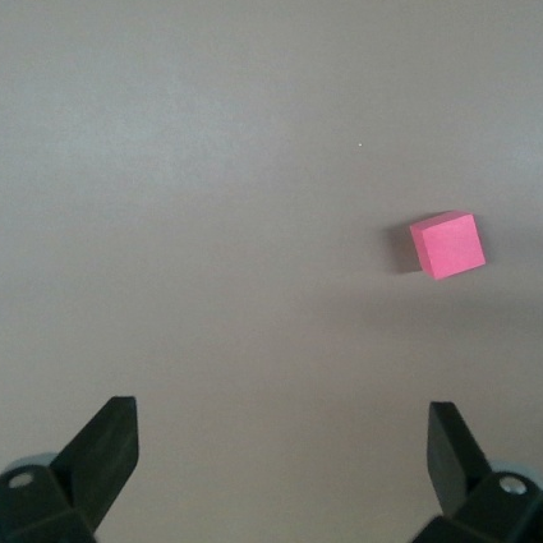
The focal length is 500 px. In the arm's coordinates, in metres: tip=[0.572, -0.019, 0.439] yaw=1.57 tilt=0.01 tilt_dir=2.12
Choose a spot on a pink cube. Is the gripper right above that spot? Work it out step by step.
Pink cube: pixel (447, 243)
Where the gripper would land: (302, 263)
Error right in the picture ≈ 0.162 m
Error up in the picture ≈ 0.026 m
Picture right, in the arm's axes = (cos(yaw), sin(yaw)) = (cos(1.57), sin(1.57)) = (0.001, 1.000)
Picture up, in the arm's axes = (-sin(yaw), cos(yaw)) = (-1.000, 0.001)
Move = error right * picture right + error up * picture up = 0.162 * (0.001, 1.000) + 0.026 * (-1.000, 0.001) = (-0.026, 0.162) m
New position = tip + move = (0.572, -0.019) + (-0.026, 0.162) = (0.546, 0.143) m
Length of the move = sqrt((-0.026)^2 + 0.162^2) = 0.164 m
Lined up (within 0.02 m)? 0.164 >= 0.02, so no
